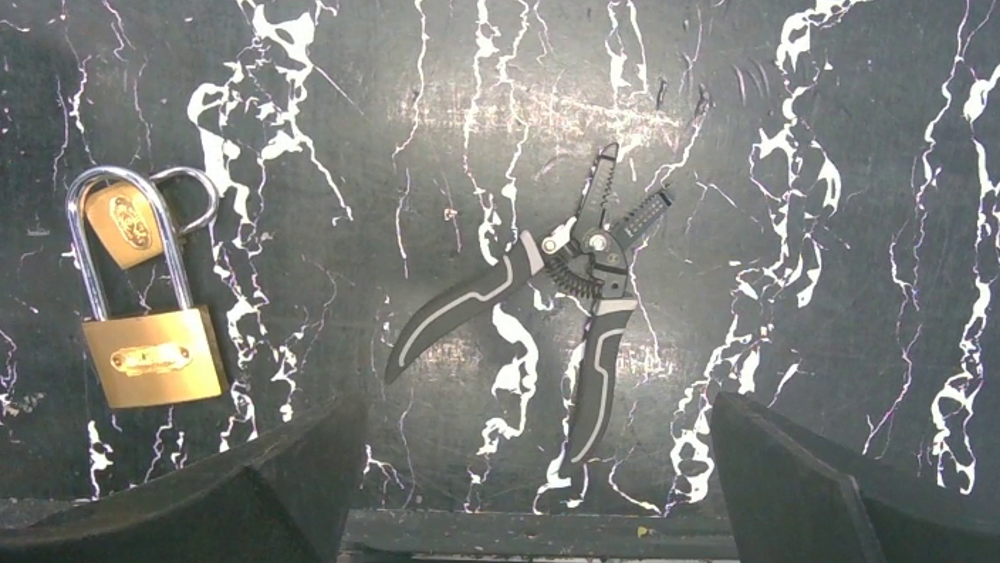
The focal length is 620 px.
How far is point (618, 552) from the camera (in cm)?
35.8
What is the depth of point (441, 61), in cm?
29.6
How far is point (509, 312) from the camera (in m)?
0.323
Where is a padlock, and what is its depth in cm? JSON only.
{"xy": [154, 350], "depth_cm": 29.3}
